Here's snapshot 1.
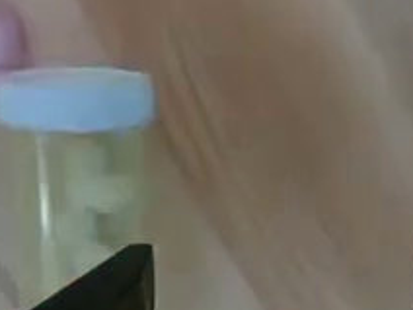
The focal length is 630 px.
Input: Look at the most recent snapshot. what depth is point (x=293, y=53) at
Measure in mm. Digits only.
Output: 119
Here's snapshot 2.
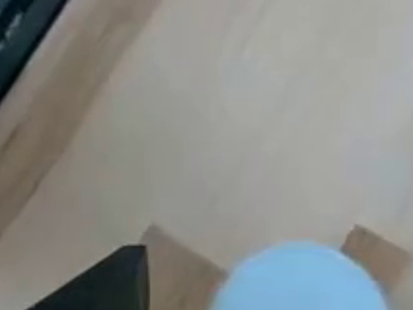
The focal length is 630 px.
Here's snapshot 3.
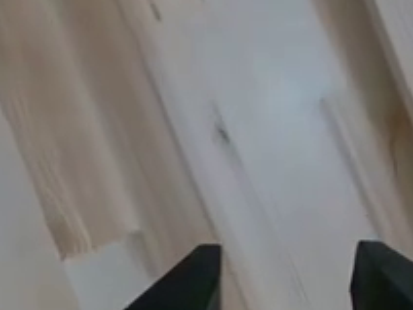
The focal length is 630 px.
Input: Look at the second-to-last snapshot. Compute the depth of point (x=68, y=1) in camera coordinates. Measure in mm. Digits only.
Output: 179
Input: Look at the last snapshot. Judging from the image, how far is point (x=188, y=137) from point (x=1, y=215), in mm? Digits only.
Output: 105
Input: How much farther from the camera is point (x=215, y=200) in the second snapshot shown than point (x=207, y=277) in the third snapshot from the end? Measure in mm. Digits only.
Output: 26
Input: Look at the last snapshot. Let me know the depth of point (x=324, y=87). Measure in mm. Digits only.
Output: 340
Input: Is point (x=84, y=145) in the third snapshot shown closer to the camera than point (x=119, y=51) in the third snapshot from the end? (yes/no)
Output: no
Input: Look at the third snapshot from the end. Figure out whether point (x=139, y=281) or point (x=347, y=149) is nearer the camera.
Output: point (x=139, y=281)
